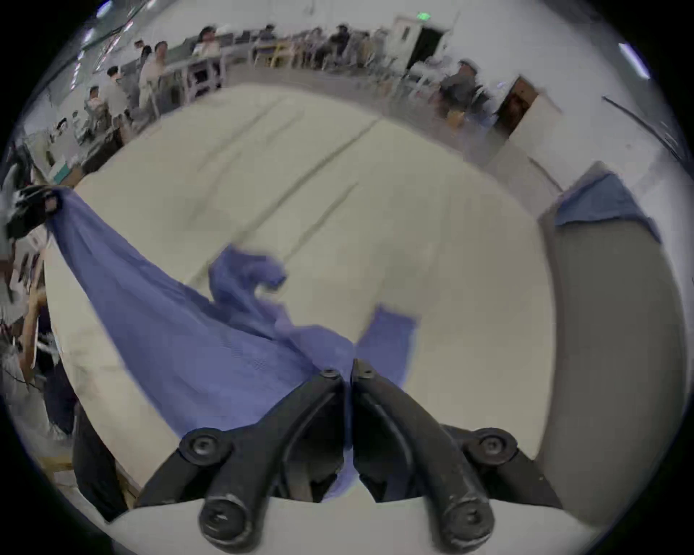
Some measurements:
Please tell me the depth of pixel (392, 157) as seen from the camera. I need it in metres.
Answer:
The distance between the lens and pixel (392, 157) is 0.609 metres.
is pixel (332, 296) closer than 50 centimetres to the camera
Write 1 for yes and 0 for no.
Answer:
1
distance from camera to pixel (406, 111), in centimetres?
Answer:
The z-distance from the camera to pixel (406, 111) is 236.4 centimetres.
